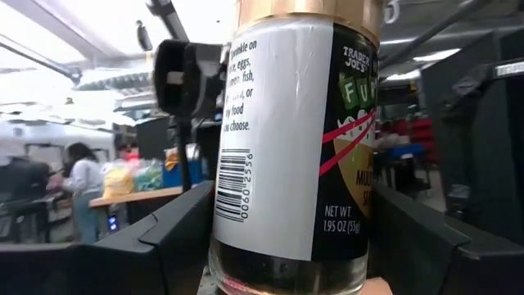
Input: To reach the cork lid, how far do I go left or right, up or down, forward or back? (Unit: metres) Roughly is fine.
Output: 0.02 m right, 0.07 m up and 0.00 m back
